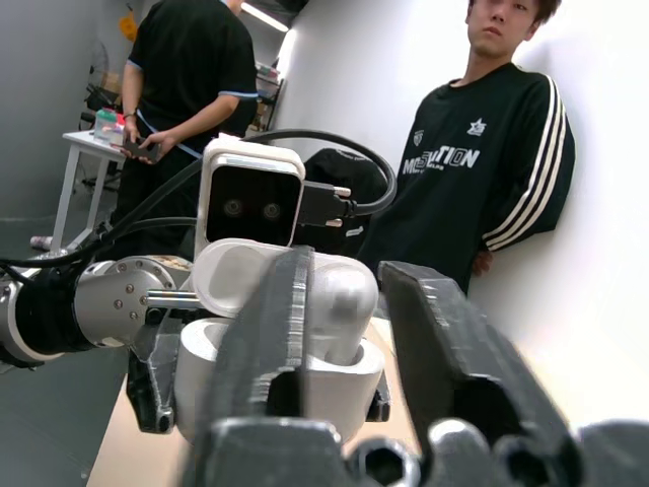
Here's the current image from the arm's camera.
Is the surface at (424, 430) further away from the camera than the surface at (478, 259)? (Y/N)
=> N
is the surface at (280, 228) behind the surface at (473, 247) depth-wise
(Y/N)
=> N
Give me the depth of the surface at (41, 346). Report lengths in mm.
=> 256 mm
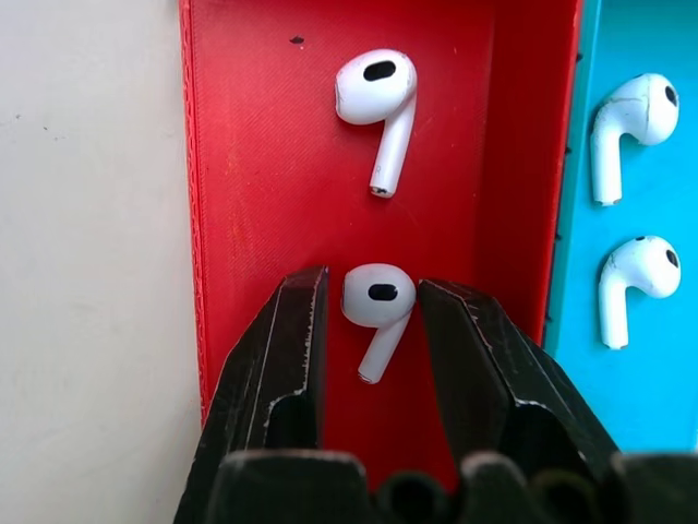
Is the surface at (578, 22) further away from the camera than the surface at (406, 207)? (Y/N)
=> N
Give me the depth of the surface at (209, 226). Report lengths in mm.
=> 104 mm
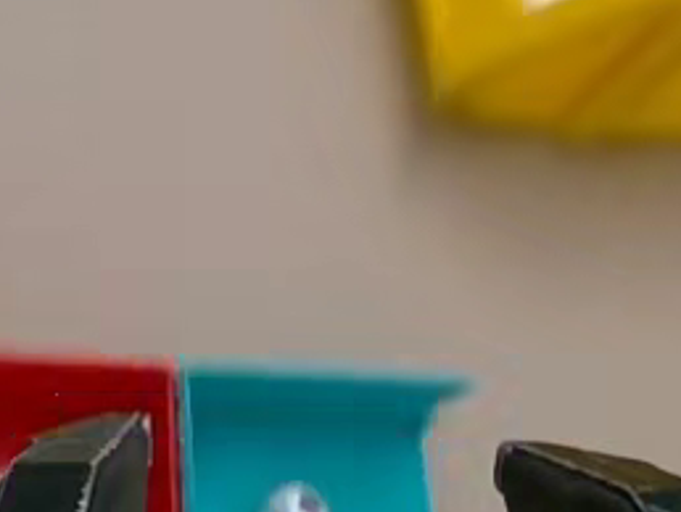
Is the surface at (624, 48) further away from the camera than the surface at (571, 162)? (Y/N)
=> N
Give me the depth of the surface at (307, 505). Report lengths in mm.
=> 230 mm
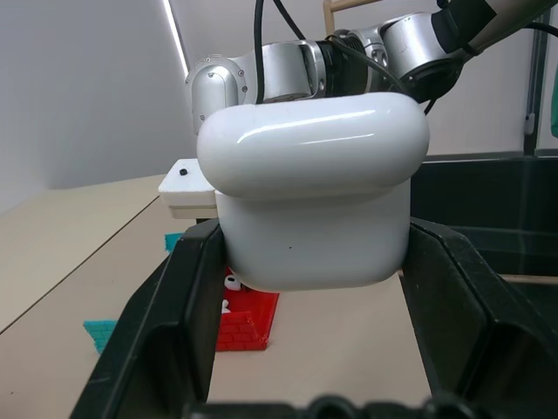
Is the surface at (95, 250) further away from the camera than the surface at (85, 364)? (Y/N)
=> Y
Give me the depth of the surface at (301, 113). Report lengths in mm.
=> 73 mm
